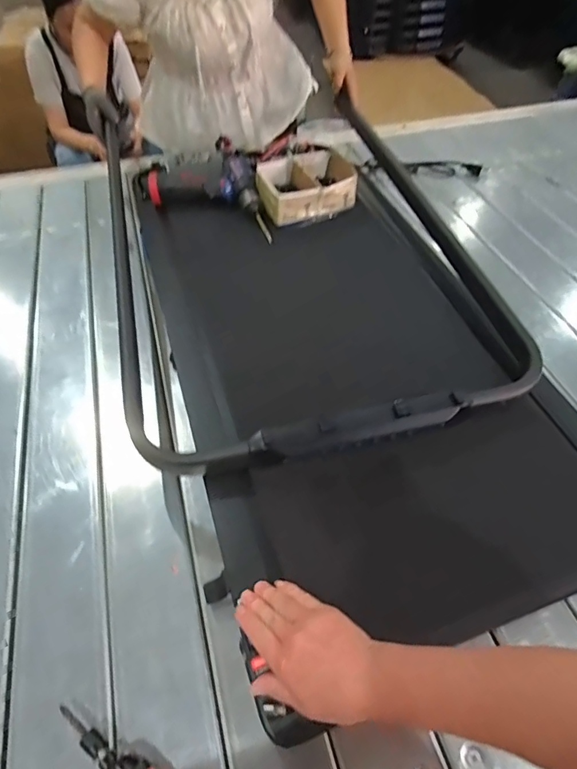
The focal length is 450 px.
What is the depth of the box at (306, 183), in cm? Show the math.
Edge pixels: (259, 197), (357, 175)
True size ~ 19.8 cm
Size in pixels = sqrt((357 - 259)**2 + (197 - 175)**2) = 100 px
Depth = focal length * true size / size in pixels = 450 * 19.8 / 100 = 89.1 cm
